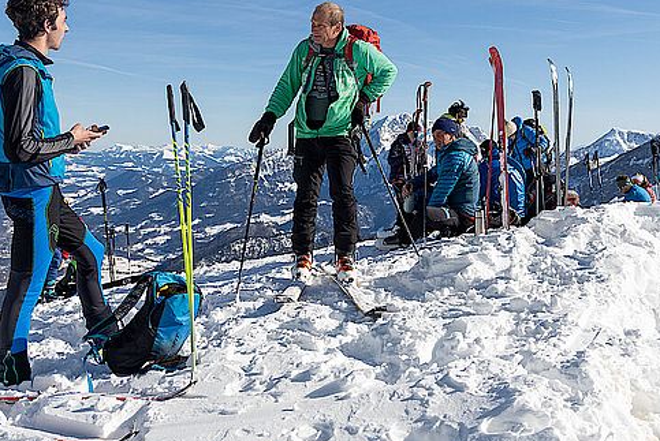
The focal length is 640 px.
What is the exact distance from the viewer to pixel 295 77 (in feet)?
21.5

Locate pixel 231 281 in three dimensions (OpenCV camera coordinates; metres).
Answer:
(-1.22, 0.76, 8.27)

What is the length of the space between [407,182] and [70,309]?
21.8ft

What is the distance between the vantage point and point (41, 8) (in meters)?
4.71

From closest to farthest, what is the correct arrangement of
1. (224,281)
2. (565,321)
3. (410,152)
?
(565,321), (224,281), (410,152)

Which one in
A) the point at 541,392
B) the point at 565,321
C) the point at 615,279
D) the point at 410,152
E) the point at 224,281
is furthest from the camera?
the point at 410,152

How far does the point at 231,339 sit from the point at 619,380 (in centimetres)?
319

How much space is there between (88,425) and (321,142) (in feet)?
11.1

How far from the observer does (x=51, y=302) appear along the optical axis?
931 centimetres

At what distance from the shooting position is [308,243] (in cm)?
700

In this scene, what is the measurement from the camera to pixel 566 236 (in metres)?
7.86

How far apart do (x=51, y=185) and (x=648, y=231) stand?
23.9ft

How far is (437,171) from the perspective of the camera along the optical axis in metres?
9.48

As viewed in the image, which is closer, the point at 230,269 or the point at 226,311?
the point at 226,311

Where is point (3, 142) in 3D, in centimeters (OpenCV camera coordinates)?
(-223, -55, 456)

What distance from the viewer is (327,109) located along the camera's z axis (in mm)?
6312

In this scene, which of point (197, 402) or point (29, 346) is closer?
point (197, 402)

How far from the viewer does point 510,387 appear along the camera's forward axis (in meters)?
4.09

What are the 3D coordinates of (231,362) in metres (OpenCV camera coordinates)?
(-0.77, 1.12, 5.27)

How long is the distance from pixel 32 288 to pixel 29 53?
5.61 ft

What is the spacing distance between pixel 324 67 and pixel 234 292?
9.05 ft

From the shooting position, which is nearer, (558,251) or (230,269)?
(558,251)

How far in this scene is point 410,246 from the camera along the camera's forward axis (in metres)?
9.07
